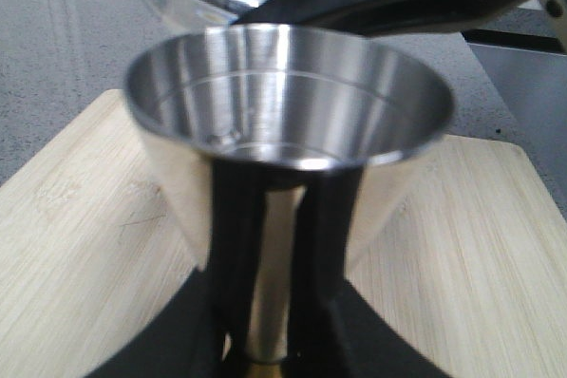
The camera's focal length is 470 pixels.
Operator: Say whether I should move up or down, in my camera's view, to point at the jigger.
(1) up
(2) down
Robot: 1
